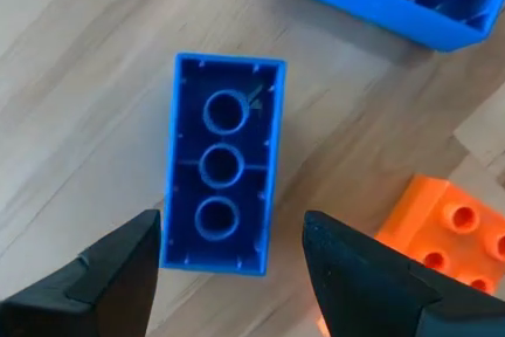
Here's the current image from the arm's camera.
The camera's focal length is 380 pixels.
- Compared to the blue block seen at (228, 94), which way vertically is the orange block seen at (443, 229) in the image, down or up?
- down
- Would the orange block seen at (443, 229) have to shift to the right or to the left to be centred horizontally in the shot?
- left
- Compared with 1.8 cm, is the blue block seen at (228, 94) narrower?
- nope
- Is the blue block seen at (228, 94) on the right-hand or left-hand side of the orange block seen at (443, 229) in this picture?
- left
